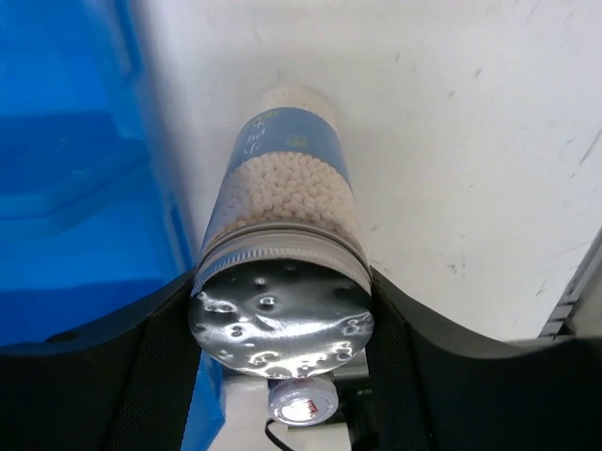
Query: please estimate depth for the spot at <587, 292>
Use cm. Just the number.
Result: 42.2
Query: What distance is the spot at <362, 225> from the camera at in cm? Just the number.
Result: 33.1
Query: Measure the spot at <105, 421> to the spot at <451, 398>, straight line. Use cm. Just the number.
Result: 6.4
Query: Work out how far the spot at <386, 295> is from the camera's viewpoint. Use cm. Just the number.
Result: 10.8
